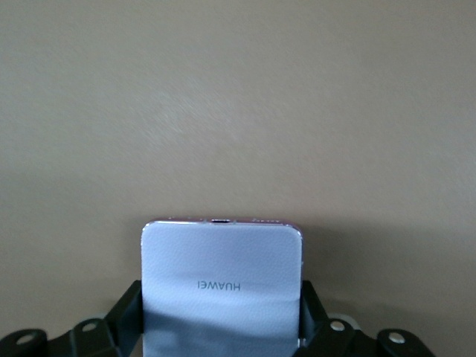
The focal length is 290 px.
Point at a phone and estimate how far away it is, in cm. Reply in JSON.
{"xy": [222, 278], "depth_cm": 12.9}
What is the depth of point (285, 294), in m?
0.13
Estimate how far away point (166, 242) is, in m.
0.13
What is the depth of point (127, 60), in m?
0.15
